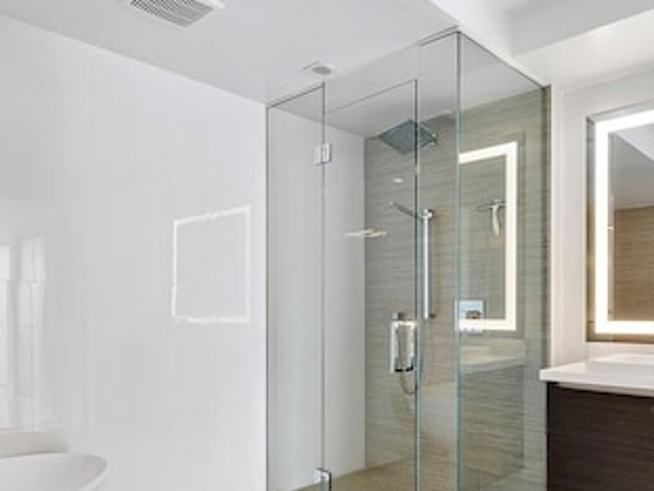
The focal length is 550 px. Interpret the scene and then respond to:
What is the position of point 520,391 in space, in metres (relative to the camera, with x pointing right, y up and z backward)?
(1.04, -0.78, -2.77)

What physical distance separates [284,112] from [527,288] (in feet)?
6.00

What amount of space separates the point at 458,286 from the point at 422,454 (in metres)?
0.87

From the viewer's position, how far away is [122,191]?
9.73 feet

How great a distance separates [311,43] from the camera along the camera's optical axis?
9.12 feet

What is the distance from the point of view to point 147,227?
303cm

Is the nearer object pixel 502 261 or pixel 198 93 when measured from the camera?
pixel 502 261

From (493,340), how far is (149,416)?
1.84 m

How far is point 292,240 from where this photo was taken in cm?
344

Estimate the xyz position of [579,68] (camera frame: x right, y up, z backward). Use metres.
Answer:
(1.32, 0.90, -2.86)

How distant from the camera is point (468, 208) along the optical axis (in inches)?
105

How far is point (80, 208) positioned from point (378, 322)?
163cm

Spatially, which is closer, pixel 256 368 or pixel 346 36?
pixel 346 36

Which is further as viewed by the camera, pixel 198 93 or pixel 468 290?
pixel 198 93

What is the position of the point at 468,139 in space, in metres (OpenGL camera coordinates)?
(0.70, 0.49, -2.69)

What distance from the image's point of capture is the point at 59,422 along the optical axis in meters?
2.64

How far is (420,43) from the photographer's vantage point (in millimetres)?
2728

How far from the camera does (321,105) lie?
11.0 ft

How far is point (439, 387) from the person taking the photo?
2.61 m

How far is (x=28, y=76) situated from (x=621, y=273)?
3012 mm

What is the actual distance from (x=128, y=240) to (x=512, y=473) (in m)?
2.33
